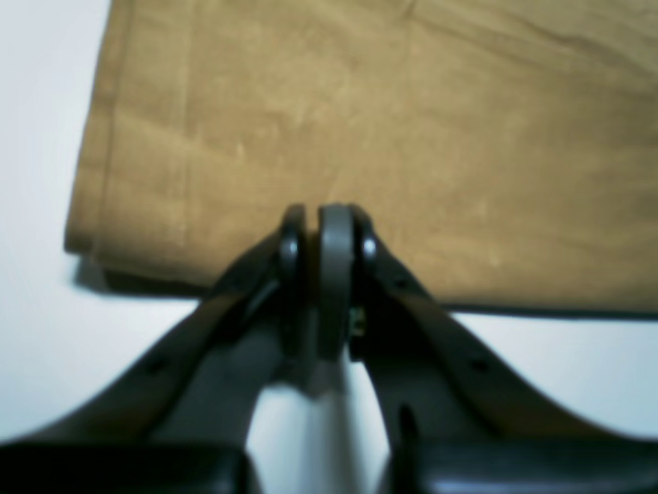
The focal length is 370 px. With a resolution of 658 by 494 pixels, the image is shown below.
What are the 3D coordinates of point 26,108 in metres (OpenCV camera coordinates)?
(-0.110, -0.050, 0.132)

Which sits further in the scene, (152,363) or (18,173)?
(18,173)

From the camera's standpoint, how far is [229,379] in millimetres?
76

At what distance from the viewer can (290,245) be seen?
0.318 ft

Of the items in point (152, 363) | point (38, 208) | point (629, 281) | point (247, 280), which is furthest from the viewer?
point (629, 281)

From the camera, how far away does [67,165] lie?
132mm

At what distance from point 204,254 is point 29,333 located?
63 mm

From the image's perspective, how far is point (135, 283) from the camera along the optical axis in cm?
12.9

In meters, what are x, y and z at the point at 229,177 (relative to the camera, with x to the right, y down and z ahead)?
(-0.034, -0.024, 0.129)

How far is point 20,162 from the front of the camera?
127 mm

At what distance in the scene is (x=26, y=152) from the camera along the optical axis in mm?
129

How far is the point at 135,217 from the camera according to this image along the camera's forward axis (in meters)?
0.11

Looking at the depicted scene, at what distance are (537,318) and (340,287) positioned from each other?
0.13 metres

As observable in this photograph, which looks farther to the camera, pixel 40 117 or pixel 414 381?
pixel 40 117

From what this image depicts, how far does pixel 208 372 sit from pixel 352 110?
12.0cm

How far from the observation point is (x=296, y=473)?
0.13m

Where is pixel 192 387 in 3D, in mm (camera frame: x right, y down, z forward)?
(-22, 23, 60)

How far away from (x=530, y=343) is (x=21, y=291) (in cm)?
20.8

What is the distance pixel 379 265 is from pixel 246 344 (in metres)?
0.04

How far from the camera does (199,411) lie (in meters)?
0.06

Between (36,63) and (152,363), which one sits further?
(36,63)

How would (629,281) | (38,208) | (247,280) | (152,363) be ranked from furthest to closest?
(629,281) → (38,208) → (247,280) → (152,363)
